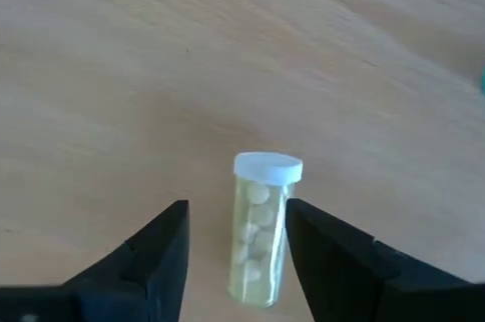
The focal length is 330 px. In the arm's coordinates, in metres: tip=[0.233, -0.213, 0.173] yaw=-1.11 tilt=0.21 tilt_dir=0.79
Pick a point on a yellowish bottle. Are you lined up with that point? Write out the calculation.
Yellowish bottle: pixel (268, 171)
Spot straight below the gripper: (239, 192)
Gap right in the picture ~ 0.011 m
Gap up in the picture ~ 0.010 m
Picture right, in the arm's axes = (cos(yaw), sin(yaw)) = (cos(-1.11), sin(-1.11)) = (0.445, -0.896)
Picture up, in the arm's axes = (-sin(yaw), cos(yaw)) = (0.896, 0.445)
Move = gap right * picture right + gap up * picture up = 0.011 * (0.445, -0.896) + 0.010 * (0.896, 0.445) = (0.014, -0.005) m
Target = tip + move = (0.233, -0.213) + (0.014, -0.005) = (0.247, -0.218) m
Length of the move = sqrt(0.014**2 + (-0.005)**2) = 0.015 m
Lined up (within 0.02 m)? 0.015 < 0.02, so yes
